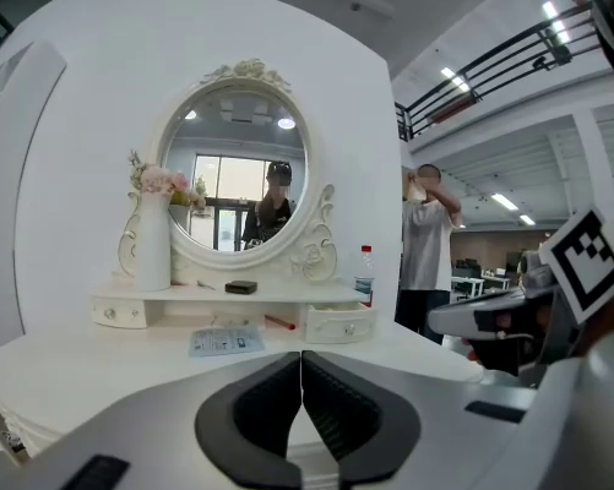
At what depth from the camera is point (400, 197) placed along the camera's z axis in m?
0.724

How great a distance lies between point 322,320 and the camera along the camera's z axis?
0.367m

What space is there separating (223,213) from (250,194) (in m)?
0.102

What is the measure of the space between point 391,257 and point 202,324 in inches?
26.94

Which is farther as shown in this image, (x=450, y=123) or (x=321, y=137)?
(x=450, y=123)

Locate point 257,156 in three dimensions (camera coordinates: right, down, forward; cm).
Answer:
(-15.3, -28.6, 55.9)

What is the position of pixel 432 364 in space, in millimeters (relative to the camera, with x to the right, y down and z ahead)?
(248, 226, 278)

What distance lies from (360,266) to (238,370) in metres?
0.443

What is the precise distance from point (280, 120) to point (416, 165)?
2997 millimetres

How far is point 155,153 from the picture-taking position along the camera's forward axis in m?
0.407

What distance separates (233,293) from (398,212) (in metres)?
0.678

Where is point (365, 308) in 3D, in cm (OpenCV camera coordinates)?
(14.6, 15.3, 42.7)

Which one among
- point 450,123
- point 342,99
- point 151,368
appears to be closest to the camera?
point 151,368

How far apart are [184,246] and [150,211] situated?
5.02 inches

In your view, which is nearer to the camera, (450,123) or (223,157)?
(223,157)

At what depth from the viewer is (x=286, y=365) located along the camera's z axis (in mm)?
83

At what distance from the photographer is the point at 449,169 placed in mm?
2788

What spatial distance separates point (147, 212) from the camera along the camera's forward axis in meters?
0.350

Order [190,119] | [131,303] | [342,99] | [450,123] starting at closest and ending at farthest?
[131,303], [190,119], [342,99], [450,123]

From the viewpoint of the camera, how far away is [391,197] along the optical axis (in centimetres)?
70.5

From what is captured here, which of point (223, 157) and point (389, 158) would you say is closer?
point (223, 157)

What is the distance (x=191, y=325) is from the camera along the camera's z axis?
0.383 m

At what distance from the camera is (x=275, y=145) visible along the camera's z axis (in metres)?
0.571
